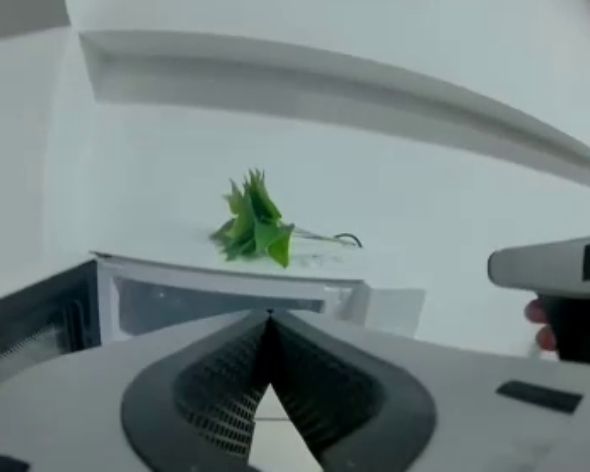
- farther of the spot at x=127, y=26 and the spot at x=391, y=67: spot at x=391, y=67
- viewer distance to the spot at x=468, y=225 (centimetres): 91.9
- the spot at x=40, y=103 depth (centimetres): 39.7
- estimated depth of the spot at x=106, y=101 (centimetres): 59.0
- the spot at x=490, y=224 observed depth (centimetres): 94.5
